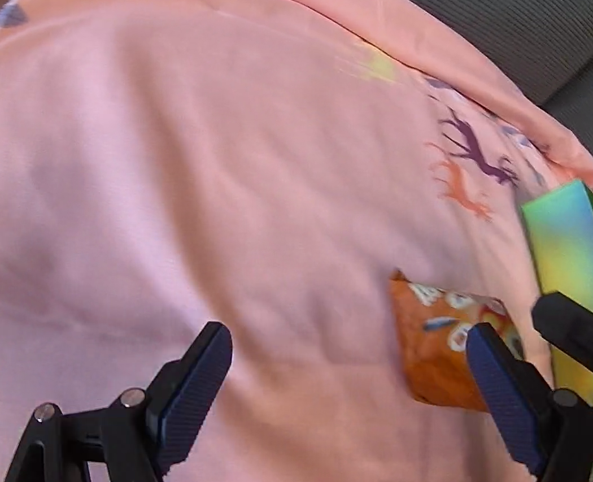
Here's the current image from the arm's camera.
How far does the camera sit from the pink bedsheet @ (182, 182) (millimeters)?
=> It's roughly 159 millimeters from the lens.
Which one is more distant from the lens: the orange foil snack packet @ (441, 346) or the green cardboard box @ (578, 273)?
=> The green cardboard box is farther.
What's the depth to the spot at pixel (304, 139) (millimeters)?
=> I'd say 205 millimeters.
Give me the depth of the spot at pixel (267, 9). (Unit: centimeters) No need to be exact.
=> Depth: 25 centimeters.
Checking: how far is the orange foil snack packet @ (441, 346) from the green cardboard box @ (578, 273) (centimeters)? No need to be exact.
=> I get 18 centimeters.
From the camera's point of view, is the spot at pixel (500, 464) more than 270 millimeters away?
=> Nope
